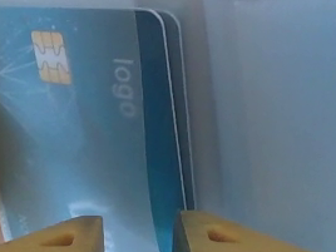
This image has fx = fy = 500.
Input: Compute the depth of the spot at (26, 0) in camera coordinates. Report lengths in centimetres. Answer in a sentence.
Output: In this image, the depth of the spot at (26, 0) is roughly 9 centimetres.
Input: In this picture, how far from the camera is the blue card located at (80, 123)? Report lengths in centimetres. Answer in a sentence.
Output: The blue card located at (80, 123) is at a depth of 10 centimetres.
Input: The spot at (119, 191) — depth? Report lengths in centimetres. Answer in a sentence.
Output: The estimated depth of the spot at (119, 191) from the camera is 10 centimetres.
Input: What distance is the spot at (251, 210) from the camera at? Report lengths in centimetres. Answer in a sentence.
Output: In this image, the depth of the spot at (251, 210) is roughly 10 centimetres.
